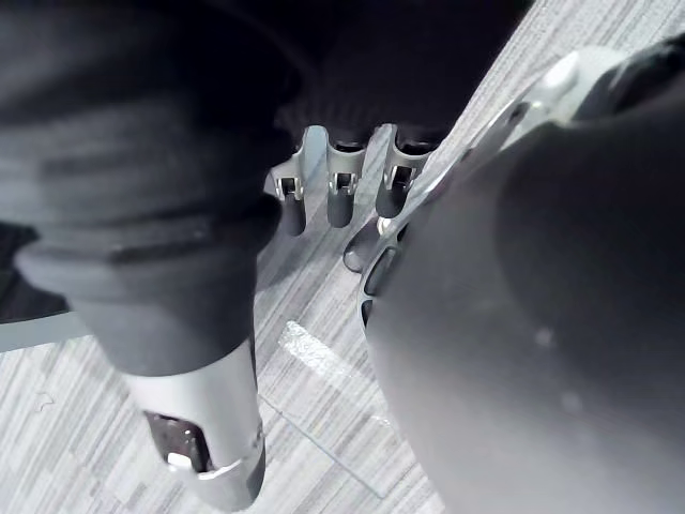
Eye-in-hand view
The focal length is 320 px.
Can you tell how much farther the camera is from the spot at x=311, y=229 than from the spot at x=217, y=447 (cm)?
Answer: 56.4 cm.
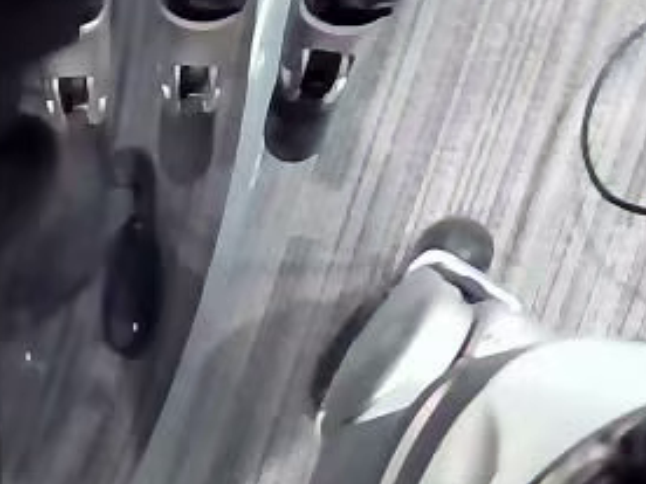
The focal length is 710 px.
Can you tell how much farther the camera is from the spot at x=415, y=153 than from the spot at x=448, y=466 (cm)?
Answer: 46.1 cm.
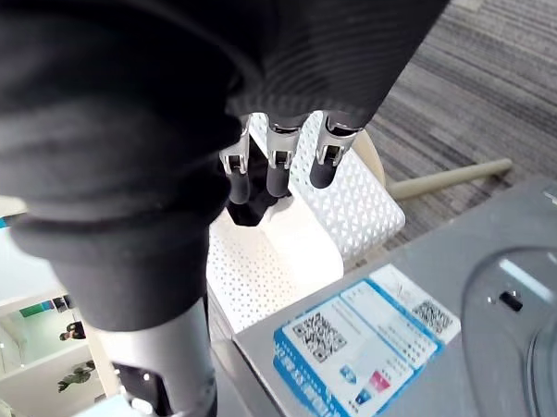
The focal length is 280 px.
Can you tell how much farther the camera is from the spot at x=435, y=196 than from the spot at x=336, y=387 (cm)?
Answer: 51.3 cm.
